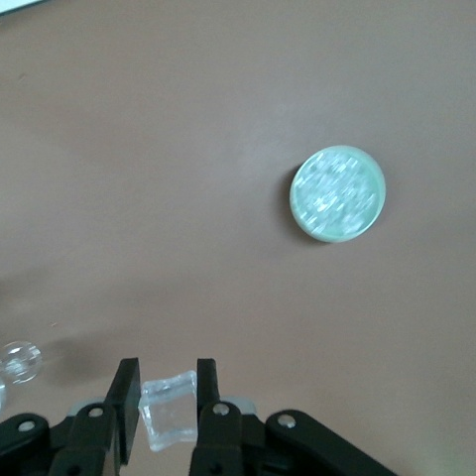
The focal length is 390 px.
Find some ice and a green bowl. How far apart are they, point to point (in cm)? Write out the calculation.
Ice: pixel (169, 399), depth ≈ 16.3 cm
Green bowl: pixel (336, 190), depth ≈ 58.3 cm
Gap across the image ≈ 27.0 cm
Depth gap = 58.3 - 16.3 = 42.0 cm
Total distance = √(gap across the image² + depth gap²) = √(27.0² + 42.0²) = 49.9 cm
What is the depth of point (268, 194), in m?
0.610
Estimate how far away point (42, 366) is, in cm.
63.6
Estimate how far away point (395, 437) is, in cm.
63.7
